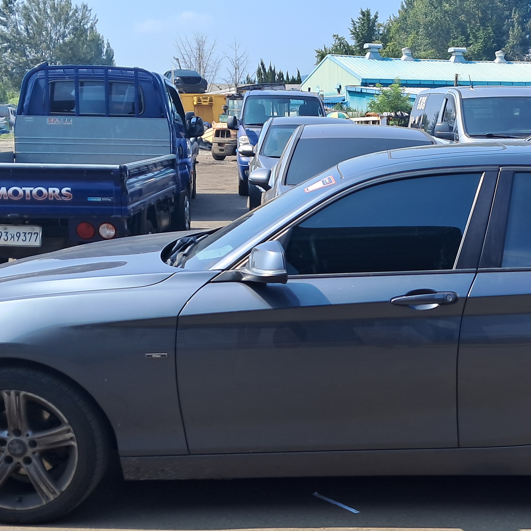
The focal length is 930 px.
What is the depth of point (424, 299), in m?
3.332
